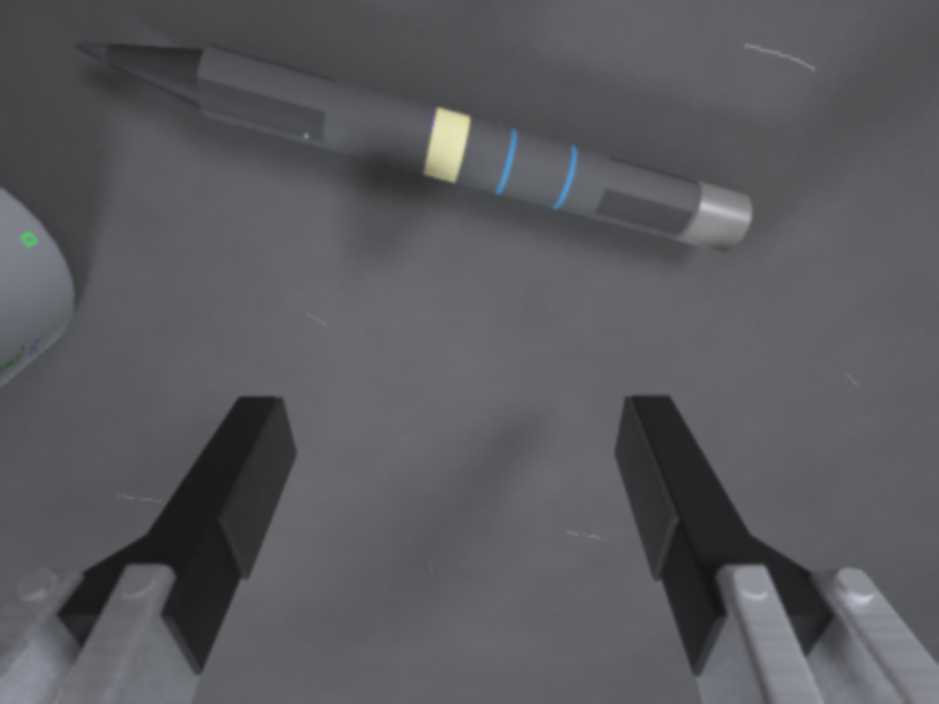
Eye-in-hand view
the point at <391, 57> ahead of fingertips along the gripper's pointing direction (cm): 3.0
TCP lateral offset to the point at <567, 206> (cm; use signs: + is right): 2.4
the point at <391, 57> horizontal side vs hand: left
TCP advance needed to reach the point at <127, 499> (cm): 2.8
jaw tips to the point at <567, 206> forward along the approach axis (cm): 1.9
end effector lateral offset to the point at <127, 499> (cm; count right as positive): -11.1
